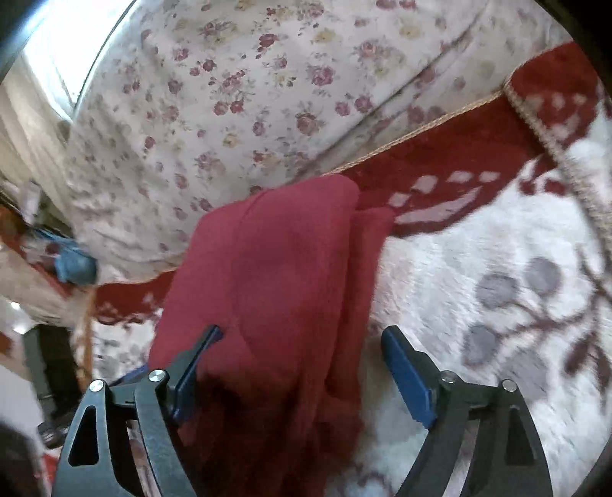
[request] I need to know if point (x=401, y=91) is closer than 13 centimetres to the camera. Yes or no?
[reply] No
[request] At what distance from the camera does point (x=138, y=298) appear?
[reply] Roughly 51.3 centimetres
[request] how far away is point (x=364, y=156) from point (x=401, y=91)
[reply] Roughly 8.9 centimetres
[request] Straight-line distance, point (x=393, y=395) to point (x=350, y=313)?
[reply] Roughly 5.1 centimetres
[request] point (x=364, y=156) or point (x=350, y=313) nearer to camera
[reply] Point (x=350, y=313)
